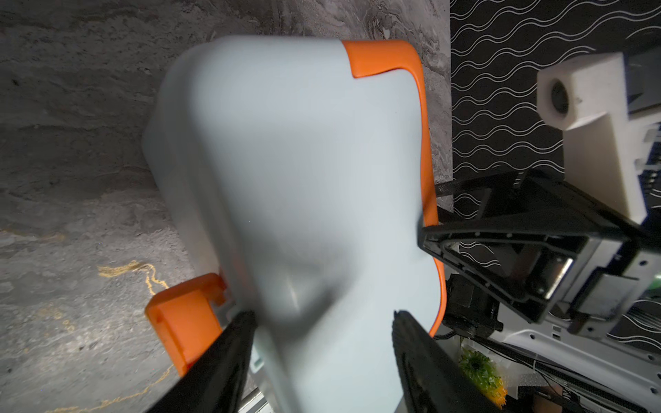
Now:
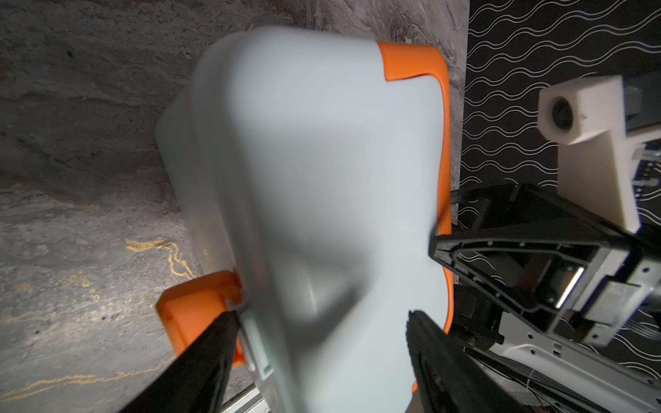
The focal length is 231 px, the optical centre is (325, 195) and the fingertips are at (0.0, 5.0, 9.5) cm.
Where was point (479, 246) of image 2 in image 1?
[466, 237]
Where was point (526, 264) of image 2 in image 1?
[519, 254]
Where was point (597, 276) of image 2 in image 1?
[588, 268]
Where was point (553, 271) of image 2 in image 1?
[544, 261]
